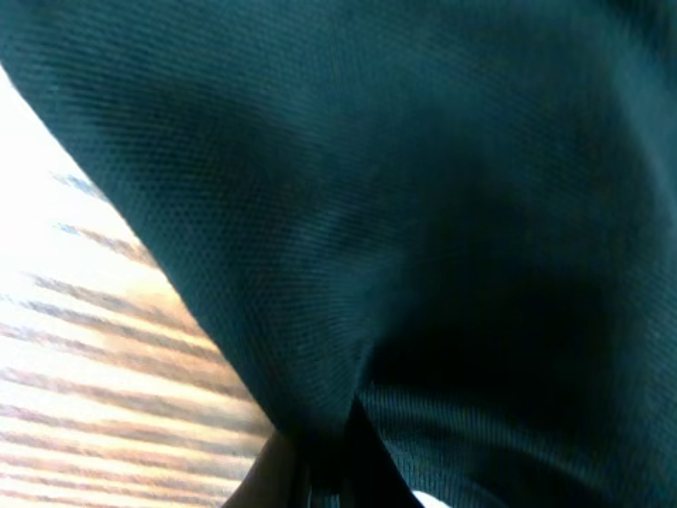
Question: Depth of point (339, 100) from the viewer? Tell me briefly.
Answer: It's about 7.5 cm away.

Question: What depth does the camera see point (95, 195) at? Tell me briefly.
Answer: 6.7 cm or so.

Question: camera distance: point (61, 445) less than point (289, 26)?
Answer: no

